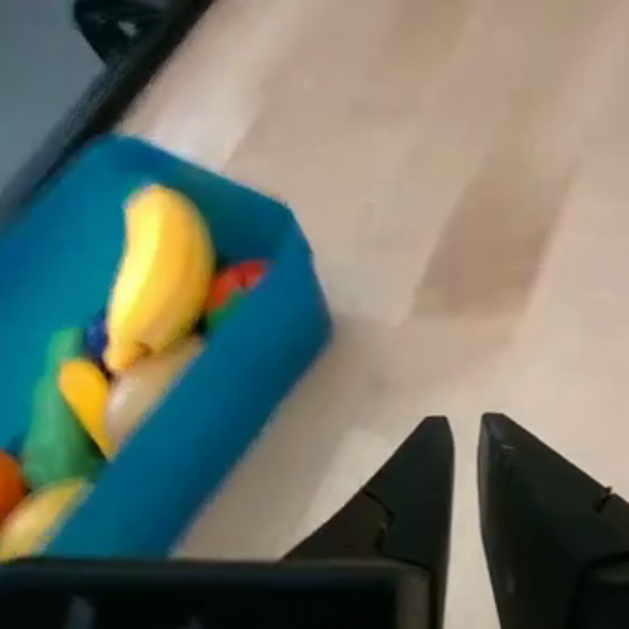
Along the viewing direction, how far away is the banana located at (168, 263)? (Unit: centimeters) about 23cm
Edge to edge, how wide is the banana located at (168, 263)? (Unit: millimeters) about 34mm
